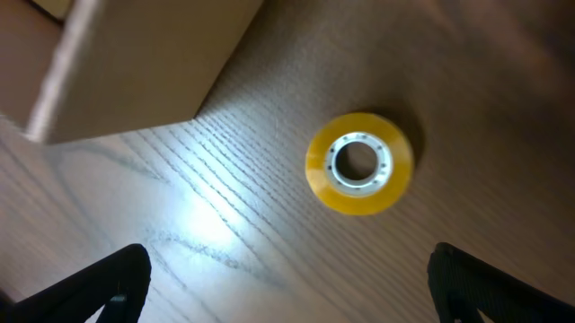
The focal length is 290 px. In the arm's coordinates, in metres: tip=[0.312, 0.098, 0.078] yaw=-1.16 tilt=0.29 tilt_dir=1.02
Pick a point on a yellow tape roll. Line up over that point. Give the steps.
Yellow tape roll: pixel (358, 197)
Spot straight below the gripper: (310, 188)
Gap right in the picture ~ 0.028 m
Gap up in the picture ~ 0.002 m
Picture right, in the arm's axes = (cos(yaw), sin(yaw)) = (cos(-1.16), sin(-1.16)) = (0.399, -0.917)
Picture up, in the arm's axes = (-sin(yaw), cos(yaw)) = (0.917, 0.399)
Move = gap right * picture right + gap up * picture up = 0.028 * (0.399, -0.917) + 0.002 * (0.917, 0.399) = (0.013, -0.025) m
Target = tip + move = (0.312, 0.098) + (0.013, -0.025) = (0.325, 0.073) m
Length of the move = sqrt(0.013**2 + (-0.025)**2) = 0.028 m
Lined up before moving (within 0.02 m)? 0.028 >= 0.02, so no
